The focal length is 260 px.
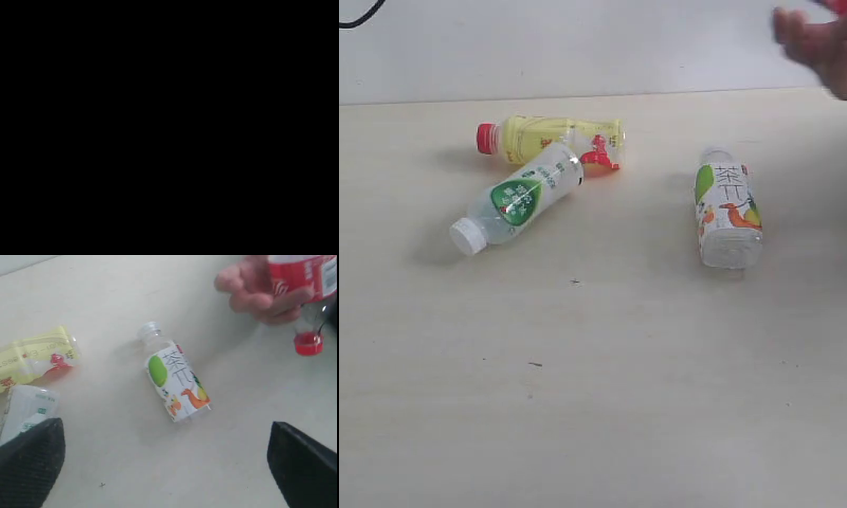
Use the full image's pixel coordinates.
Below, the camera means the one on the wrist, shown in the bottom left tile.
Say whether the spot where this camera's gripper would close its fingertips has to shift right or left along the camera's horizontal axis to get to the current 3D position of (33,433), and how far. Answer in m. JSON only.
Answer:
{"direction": "left", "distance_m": 0.052}

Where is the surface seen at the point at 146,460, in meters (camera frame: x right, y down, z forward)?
(-0.033, 0.144, 0.413)

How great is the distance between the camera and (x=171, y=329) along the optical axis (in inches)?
19.46

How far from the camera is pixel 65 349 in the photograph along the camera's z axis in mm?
373

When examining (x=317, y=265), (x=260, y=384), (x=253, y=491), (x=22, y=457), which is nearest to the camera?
(x=22, y=457)

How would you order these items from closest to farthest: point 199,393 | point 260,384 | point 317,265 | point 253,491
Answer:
point 317,265 → point 199,393 → point 253,491 → point 260,384

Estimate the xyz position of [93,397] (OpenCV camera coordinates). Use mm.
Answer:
(-120, 44, 421)

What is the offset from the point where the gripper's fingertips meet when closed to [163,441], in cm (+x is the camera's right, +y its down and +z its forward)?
(-0.8, 8.7, 30.8)

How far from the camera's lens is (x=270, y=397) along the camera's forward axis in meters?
0.505

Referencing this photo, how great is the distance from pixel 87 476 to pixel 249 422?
0.950 ft

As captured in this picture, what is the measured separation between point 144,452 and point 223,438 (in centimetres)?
14.1

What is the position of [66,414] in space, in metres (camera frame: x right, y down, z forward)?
(-0.156, 0.070, 0.403)

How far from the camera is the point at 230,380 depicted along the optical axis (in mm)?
493

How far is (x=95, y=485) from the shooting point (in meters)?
0.384

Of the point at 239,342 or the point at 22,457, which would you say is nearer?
the point at 22,457

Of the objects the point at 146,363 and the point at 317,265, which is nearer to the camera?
the point at 317,265

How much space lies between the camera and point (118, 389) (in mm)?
435

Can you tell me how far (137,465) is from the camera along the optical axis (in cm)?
40.7

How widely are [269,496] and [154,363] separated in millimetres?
300

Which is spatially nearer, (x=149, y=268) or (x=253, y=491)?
(x=253, y=491)

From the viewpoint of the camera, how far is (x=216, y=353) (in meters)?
0.503

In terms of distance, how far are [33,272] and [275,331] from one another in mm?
484

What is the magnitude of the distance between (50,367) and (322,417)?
0.509 meters

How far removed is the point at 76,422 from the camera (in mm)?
404

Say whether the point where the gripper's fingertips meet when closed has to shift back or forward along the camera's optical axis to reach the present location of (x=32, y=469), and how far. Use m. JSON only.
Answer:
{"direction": "back", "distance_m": 0.026}

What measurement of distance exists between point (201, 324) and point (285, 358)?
190 mm

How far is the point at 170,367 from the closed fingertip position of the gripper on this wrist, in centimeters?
28.3
